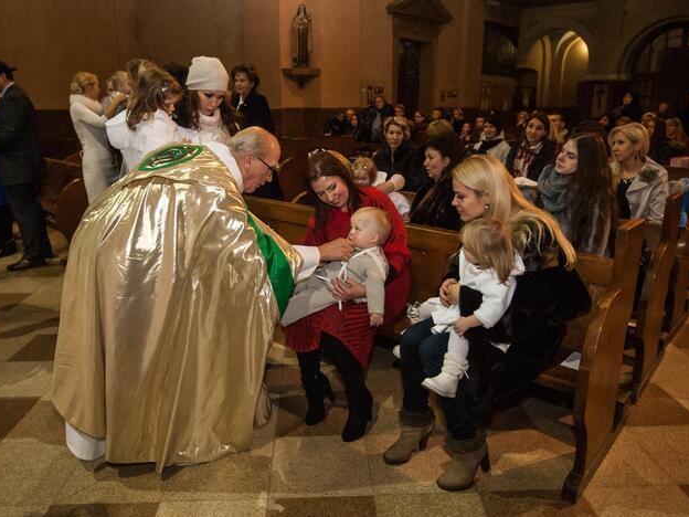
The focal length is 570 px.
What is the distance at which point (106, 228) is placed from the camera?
6.84 feet

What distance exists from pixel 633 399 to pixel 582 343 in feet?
2.41

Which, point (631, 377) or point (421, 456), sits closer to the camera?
point (421, 456)

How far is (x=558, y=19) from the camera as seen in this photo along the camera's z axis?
1700 centimetres

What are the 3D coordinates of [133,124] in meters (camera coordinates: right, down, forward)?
(-1.14, -0.72, 3.08)

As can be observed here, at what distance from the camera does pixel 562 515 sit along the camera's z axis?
7.08 ft

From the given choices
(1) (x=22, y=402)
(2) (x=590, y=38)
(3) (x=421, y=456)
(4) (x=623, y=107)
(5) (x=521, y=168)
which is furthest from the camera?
(2) (x=590, y=38)

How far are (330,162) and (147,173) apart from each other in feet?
2.66

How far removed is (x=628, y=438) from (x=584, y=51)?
20.5 metres

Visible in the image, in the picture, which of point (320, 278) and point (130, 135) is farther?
point (130, 135)

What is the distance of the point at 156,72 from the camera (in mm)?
3066

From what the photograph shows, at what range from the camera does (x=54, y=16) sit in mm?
9128

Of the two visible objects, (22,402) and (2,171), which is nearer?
(22,402)

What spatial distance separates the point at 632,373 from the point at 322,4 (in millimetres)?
9423

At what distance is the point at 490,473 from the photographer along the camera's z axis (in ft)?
7.94

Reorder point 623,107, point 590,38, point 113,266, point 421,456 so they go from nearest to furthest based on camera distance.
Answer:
point 113,266, point 421,456, point 623,107, point 590,38

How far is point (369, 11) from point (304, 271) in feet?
35.0

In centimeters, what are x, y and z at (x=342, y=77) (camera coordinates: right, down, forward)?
(-3, -353, 1123)

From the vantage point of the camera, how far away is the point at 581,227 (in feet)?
9.27

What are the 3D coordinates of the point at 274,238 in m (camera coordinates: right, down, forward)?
(-0.28, -0.08, 2.29)

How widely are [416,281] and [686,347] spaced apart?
6.55ft

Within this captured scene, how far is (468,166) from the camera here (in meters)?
2.27

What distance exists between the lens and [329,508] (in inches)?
87.0
